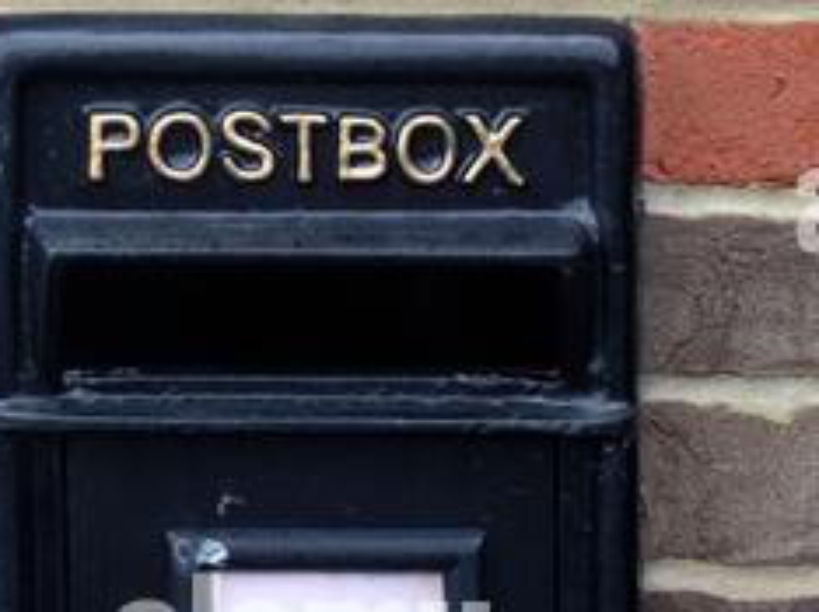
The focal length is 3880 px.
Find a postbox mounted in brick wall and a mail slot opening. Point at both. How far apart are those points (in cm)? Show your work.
Postbox mounted in brick wall: at (306, 575), depth ~ 147.7 cm
Mail slot opening: at (316, 319), depth ~ 145.6 cm
Offset in the image plane ~ 9.5 cm
Depth offset = 147.7 - 145.6 = 2.1 cm
Straight-line distance = sqrt(offset in the image plane**2 + depth offset**2) = sqrt(9.5**2 + 2.1**2) = 9.7 cm
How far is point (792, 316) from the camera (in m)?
1.497
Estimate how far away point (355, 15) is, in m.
1.477
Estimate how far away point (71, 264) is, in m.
1.445
